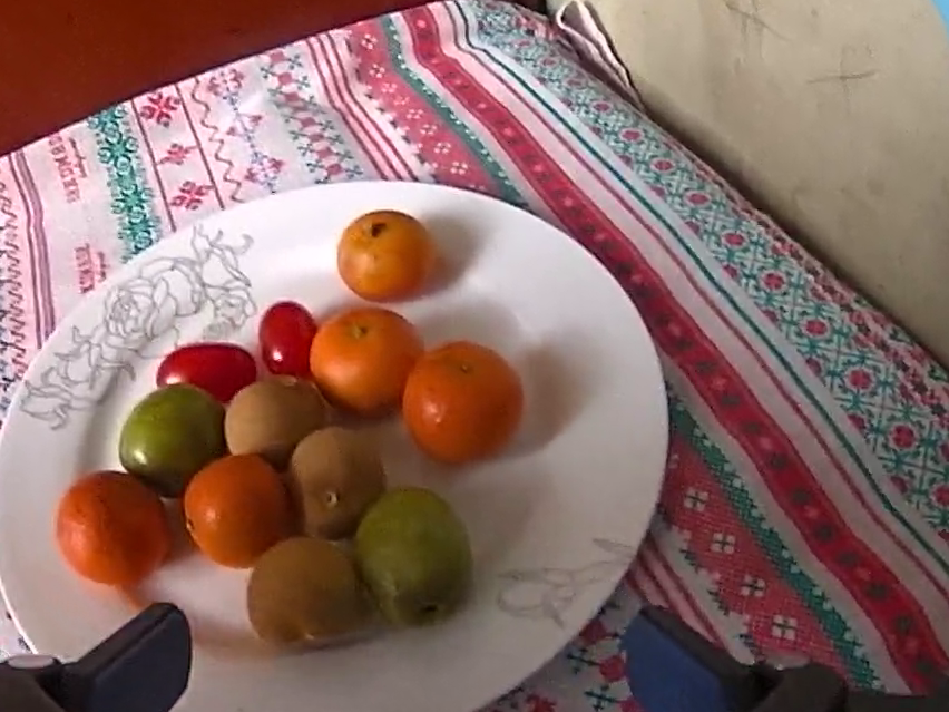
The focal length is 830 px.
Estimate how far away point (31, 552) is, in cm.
22.2
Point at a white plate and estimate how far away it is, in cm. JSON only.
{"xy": [558, 516], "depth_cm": 21.0}
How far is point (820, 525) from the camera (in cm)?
20.4
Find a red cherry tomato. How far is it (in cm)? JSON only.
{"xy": [217, 370], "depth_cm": 24.2}
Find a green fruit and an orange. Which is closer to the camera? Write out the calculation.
Green fruit: at (416, 561), depth ≈ 18.8 cm
Orange: at (465, 394), depth ≈ 21.5 cm
Compare the depths: 18.8 < 21.5
Closer to the camera: green fruit
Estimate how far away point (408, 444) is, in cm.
23.5
